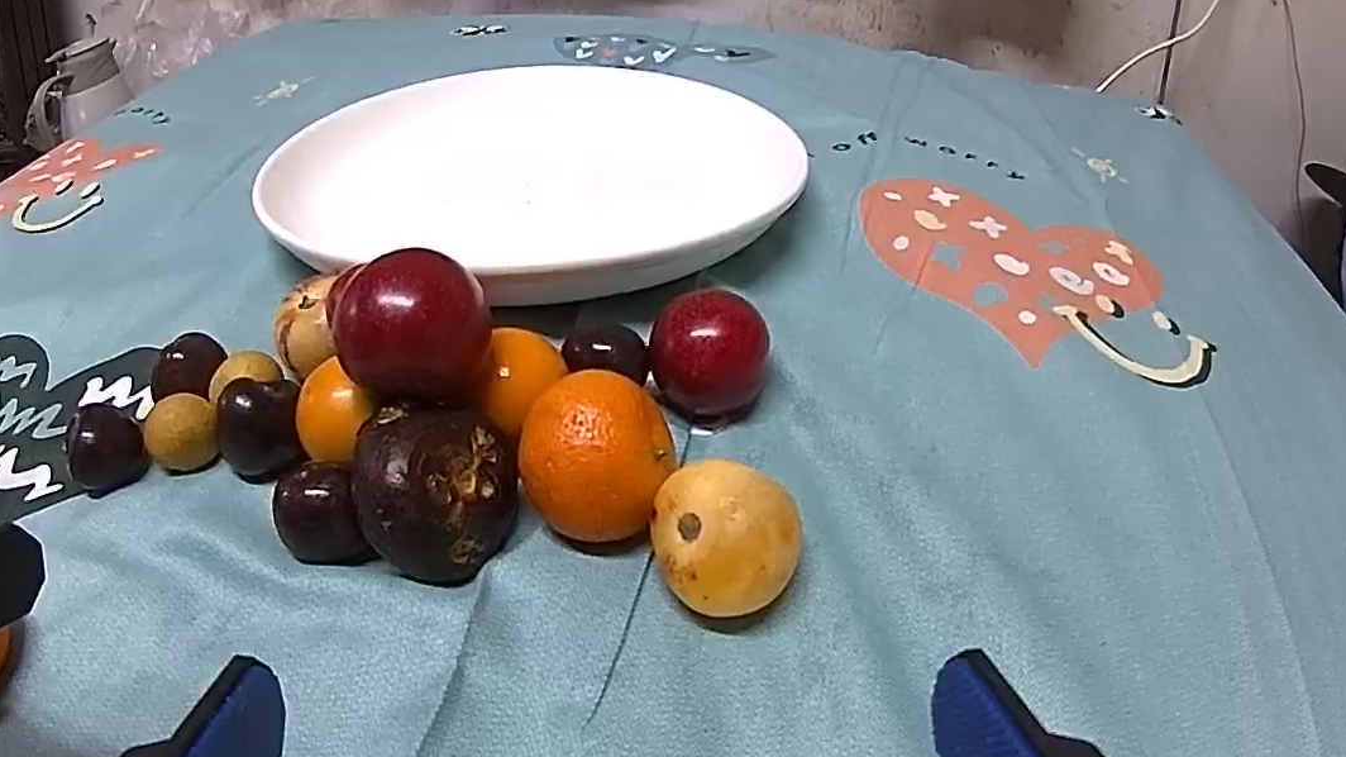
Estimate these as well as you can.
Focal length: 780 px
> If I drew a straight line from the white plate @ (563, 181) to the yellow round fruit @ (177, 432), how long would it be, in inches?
8.8 in
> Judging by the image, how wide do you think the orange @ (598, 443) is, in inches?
1.5 in
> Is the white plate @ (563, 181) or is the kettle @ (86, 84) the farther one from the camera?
The kettle
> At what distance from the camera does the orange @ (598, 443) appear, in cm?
19.0 cm
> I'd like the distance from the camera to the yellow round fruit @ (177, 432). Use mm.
218 mm
